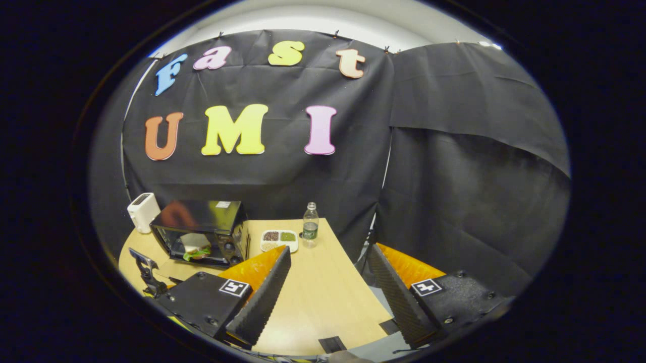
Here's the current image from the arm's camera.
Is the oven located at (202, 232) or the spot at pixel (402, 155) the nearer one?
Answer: oven located at (202, 232)
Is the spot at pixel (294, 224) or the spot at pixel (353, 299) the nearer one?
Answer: spot at pixel (353, 299)
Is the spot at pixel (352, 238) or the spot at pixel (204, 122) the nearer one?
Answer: spot at pixel (204, 122)
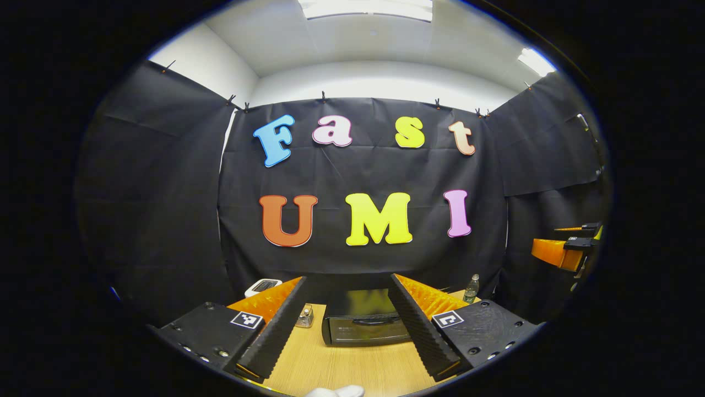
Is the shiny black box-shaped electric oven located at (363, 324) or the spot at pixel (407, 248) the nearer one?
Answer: shiny black box-shaped electric oven located at (363, 324)
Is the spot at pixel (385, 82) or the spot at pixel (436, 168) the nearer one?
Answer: spot at pixel (436, 168)
